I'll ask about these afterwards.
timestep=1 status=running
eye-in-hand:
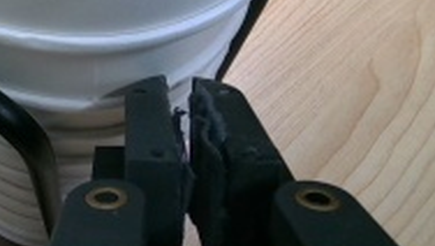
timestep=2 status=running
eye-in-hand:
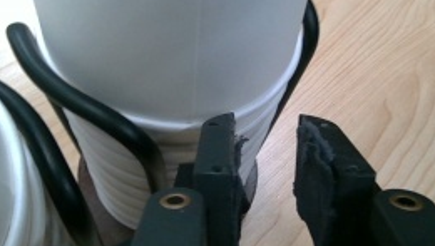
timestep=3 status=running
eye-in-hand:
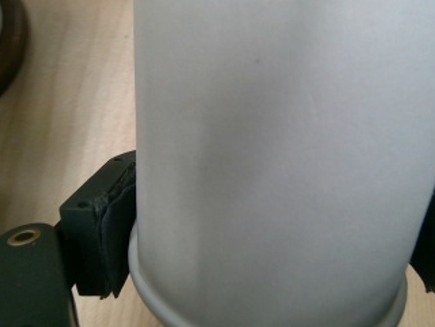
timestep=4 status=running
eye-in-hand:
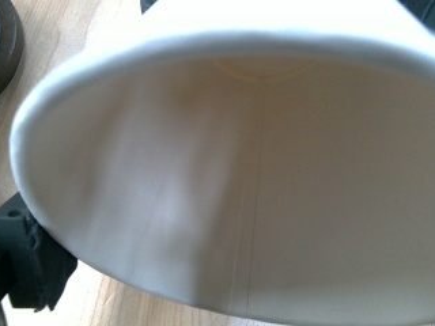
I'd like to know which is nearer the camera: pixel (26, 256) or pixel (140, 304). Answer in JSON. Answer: {"estimate": "pixel (26, 256)"}
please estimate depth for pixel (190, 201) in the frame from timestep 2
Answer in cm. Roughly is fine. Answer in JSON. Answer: {"estimate_cm": 7}
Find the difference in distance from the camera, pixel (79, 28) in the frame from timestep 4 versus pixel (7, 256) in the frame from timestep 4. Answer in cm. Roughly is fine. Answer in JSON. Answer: {"estimate_cm": 12}
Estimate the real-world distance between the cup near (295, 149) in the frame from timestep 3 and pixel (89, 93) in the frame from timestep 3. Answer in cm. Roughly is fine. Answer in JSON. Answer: {"estimate_cm": 14}
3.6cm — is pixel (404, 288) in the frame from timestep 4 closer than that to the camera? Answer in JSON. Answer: {"estimate": false}
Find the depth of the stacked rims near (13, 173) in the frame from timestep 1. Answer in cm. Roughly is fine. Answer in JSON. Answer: {"estimate_cm": 12}
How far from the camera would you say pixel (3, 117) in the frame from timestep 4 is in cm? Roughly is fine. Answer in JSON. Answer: {"estimate_cm": 15}
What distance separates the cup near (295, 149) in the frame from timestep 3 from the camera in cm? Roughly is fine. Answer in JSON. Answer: {"estimate_cm": 4}
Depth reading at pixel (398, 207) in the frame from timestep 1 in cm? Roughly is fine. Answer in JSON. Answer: {"estimate_cm": 26}
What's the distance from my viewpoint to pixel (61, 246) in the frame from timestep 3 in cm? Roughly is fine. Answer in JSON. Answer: {"estimate_cm": 7}
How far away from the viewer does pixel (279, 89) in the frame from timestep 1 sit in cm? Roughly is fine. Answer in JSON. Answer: {"estimate_cm": 27}
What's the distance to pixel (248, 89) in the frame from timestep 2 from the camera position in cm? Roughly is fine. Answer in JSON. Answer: {"estimate_cm": 10}
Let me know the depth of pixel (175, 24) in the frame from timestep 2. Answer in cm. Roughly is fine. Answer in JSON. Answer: {"estimate_cm": 8}
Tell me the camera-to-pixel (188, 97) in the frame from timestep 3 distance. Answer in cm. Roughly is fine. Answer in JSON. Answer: {"estimate_cm": 5}
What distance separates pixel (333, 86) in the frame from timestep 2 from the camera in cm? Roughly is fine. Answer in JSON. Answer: {"estimate_cm": 29}
